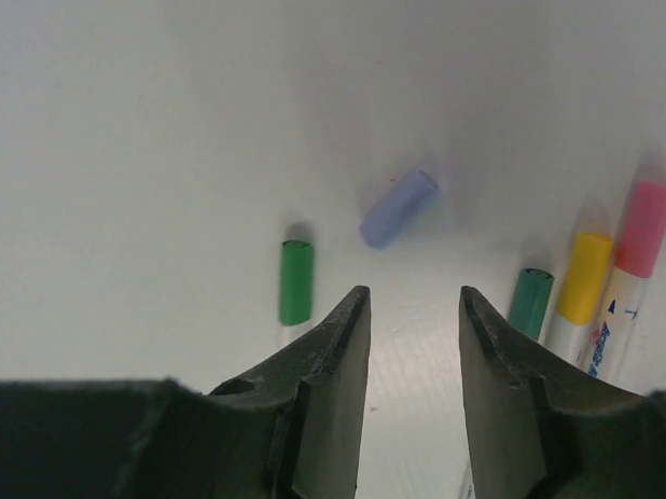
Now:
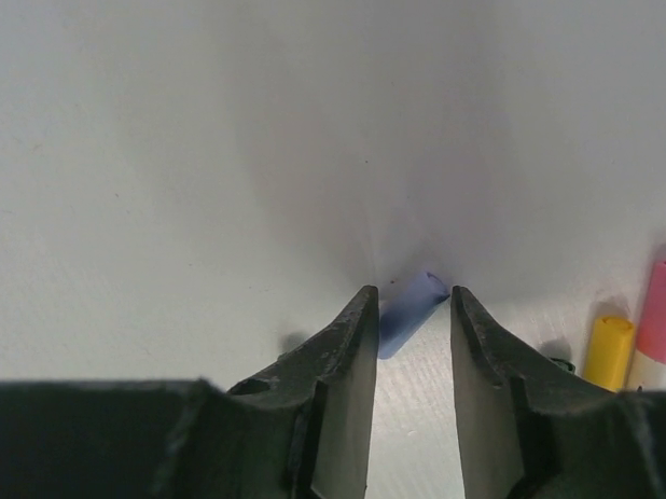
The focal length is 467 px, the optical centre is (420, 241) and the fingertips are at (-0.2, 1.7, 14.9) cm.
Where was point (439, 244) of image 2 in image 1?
[435, 144]
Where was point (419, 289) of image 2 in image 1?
[412, 186]
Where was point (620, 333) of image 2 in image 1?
[600, 246]
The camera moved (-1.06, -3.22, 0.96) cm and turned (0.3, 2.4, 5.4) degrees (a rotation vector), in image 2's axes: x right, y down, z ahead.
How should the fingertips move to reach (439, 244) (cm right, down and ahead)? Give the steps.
Match in image 1: (435, 144)
Lens distortion: small
With the camera's turn undone = (435, 144) rotated by (-0.3, -2.4, -5.4) degrees = (406, 146)
Parallax in y = 146 − 244 = -98 px
Pixels from centre = 146 − 241 = -95 px
Depth = (focal length × move down − pixels from centre × move ahead) / parallax = (467 × (-3.22) − (-95) × 0.96) / (-98) = (-1503.74 − (-91.2)) / (-98) = -1412.54 / (-98) = 14.4 cm
Right of the camera = (x − centre x) × depth / focal length = (439 − 420) × 14.4 / 467 = 0.6 cm
Down from the camera = (y − centre y) × depth / focal length = (244 − 241) × 14.4 / 467 = 0.1 cm
Offset = (right, down, depth) − fingertips = (0.6, 0.1, 14.4) − (-0.2, 1.7, 14.9) = (0.8, -1.6, -0.5) cm
If I closed now, would that point be between the fingertips? maybe
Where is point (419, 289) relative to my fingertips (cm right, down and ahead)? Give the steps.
Match in image 1: (412, 186)
Lens distortion: small
With the camera's turn undone = (412, 186) rotated by (-0.3, -2.4, -5.4) degrees = (387, 190)
Parallax in y = 190 − 289 = -99 px
Pixels from centre = 190 − 241 = -51 px
Depth = (focal length × move down − pixels from centre × move ahead) / parallax = (467 × (-3.22) − (-51) × 0.96) / (-99) = (-1503.74 − (-48.96)) / (-99) = -1454.78 / (-99) = 14.7 cm
Right of the camera = (x − centre x) × depth / focal length = (419 − 420) × 14.7 / 467 = 0.0 cm
Down from the camera = (y − centre y) × depth / focal length = (289 − 241) × 14.7 / 467 = 1.5 cm
Offset = (right, down, depth) − fingertips = (0.0, 1.5, 14.7) − (-0.2, 1.7, 14.9) = (0.2, -0.2, -0.2) cm
If I closed now, would that point be between the fingertips? yes
